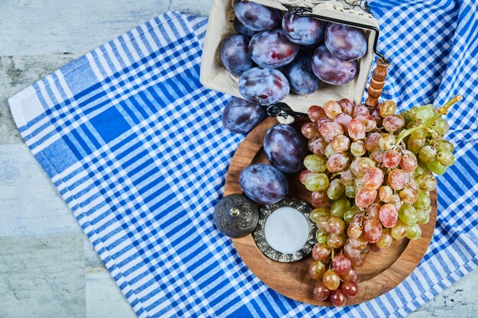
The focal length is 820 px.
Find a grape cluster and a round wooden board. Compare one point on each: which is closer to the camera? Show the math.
Grape cluster: at (368, 183), depth ~ 76.7 cm
Round wooden board: at (296, 271), depth ~ 87.9 cm
Compare the depths: 76.7 < 87.9
Closer to the camera: grape cluster
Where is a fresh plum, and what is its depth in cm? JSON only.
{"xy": [263, 85], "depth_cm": 80.9}
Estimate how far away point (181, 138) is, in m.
0.94
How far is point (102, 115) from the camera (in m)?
0.94
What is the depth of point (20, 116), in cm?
94.6
